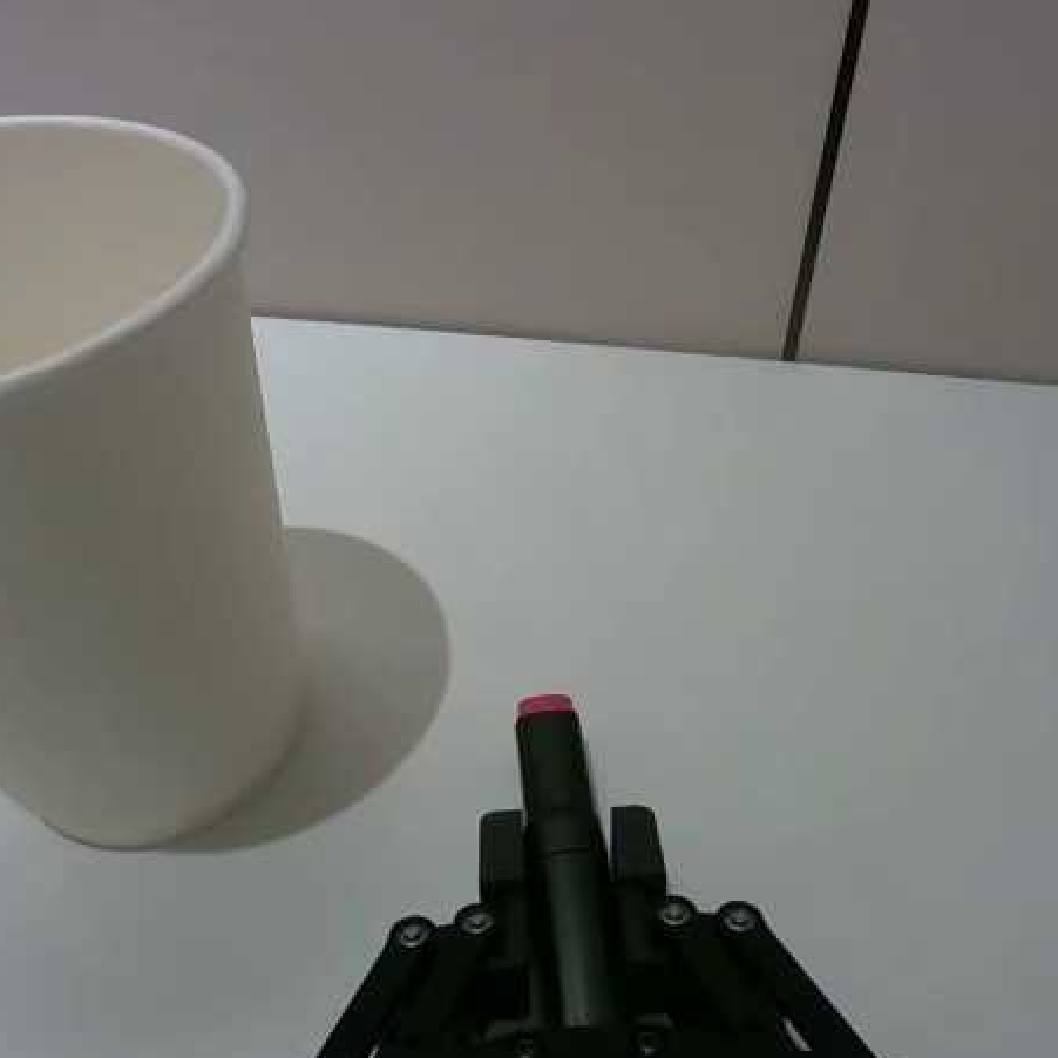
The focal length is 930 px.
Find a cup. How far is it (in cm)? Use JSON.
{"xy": [59, 540], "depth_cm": 13.6}
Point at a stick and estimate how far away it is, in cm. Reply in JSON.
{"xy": [554, 810], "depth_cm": 16.0}
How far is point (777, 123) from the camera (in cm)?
26.6
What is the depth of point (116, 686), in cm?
16.4
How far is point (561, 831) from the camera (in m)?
0.157
